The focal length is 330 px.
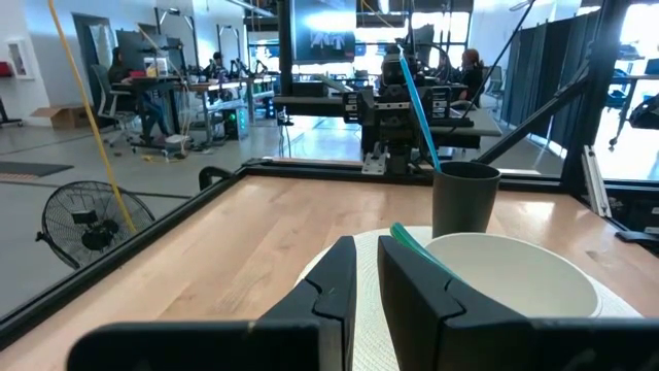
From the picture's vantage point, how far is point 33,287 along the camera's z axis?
1.756 metres

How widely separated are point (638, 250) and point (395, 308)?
57.4 cm

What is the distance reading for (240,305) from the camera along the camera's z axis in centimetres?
36.7

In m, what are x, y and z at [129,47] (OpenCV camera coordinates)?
(-2.514, -1.747, 4.089)

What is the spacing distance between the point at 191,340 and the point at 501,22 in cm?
487.3

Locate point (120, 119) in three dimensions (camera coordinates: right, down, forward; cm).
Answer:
(-296.5, -98.4, 464.2)

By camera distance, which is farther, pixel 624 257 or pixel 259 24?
pixel 259 24

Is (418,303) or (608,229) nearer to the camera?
(418,303)

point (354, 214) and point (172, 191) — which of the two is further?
point (172, 191)

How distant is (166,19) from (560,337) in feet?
19.400

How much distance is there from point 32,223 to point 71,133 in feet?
11.534

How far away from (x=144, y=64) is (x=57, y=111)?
2.143 metres

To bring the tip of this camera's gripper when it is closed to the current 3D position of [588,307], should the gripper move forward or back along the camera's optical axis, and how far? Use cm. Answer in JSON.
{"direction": "forward", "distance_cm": 16.0}

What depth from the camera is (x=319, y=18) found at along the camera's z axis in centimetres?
127.0

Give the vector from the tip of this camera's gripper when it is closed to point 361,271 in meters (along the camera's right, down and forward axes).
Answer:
(0.028, 0.086, 0.316)

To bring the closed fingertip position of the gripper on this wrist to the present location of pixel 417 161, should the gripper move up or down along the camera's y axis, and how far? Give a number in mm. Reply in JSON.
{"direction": "up", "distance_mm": 84}

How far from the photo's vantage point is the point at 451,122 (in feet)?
3.382

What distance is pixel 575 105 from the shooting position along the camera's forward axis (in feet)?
2.301

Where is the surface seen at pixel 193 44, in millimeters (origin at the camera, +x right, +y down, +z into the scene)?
(-2112, -2187, 5024)

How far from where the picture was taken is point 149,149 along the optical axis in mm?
4590

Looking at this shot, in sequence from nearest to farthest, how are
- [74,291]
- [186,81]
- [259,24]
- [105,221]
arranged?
[74,291], [105,221], [186,81], [259,24]

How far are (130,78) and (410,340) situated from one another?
4854mm

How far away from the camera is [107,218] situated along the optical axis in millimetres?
1598

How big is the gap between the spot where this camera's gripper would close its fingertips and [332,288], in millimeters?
40

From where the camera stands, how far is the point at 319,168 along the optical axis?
832mm

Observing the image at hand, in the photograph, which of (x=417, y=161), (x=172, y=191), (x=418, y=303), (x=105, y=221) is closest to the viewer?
(x=418, y=303)

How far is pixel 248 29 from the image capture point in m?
5.064
